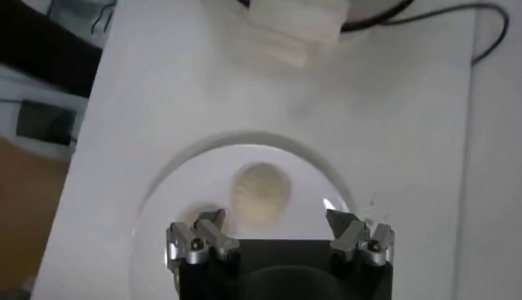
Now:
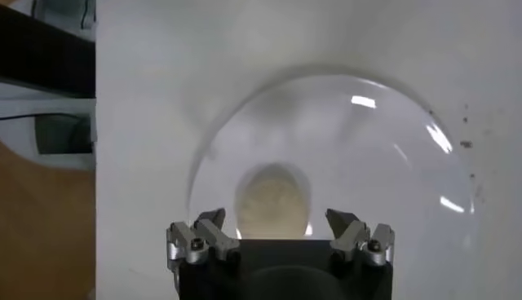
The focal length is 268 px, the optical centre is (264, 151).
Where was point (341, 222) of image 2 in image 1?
on the gripper
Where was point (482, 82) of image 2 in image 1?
[391, 174]
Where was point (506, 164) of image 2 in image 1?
[397, 242]
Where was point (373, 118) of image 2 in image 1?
[298, 184]
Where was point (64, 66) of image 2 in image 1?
[63, 65]
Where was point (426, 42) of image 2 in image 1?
[354, 133]
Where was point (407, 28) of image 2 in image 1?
[342, 119]
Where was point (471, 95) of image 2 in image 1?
[381, 182]
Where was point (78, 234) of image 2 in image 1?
[32, 220]
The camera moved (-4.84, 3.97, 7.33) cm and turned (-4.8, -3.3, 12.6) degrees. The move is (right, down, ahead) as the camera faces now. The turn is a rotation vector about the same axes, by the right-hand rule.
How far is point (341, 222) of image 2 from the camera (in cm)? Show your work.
Match in image 1: it moves with the camera, so can't triangulate
Estimated depth ≈ 19.7 cm
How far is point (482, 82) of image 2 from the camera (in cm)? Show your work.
Match in image 1: (391, 174)
Lens distortion: small
With the camera's turn undone = (391, 174) rotated by (4.8, 3.3, -12.6) degrees = (410, 121)
Shift in x = 410 − 482 = -72 px
Pixels from centre = 410 − 264 = 146 px
Depth = (focal length × move right − pixels from centre × move ahead) ÷ shift = (268 × (-4.84) − 146 × 7.33) ÷ (-72) = (-1297.12 − 1070.18) ÷ (-72) = -2367.3 ÷ (-72) = 32.9 cm
